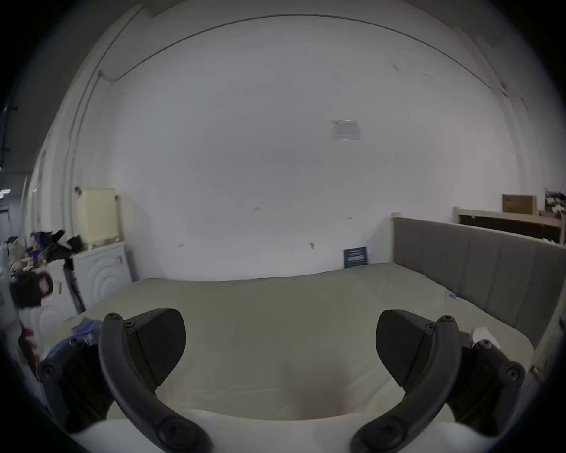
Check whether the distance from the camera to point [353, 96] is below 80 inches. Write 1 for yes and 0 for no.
1
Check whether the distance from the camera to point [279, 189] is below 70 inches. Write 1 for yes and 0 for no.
1
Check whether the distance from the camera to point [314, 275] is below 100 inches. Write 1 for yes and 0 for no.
1
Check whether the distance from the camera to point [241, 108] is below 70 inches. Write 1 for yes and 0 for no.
1
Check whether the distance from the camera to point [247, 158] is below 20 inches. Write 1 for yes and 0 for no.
0
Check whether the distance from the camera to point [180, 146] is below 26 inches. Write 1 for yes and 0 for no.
0
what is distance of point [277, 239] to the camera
It's 44.9 inches away.
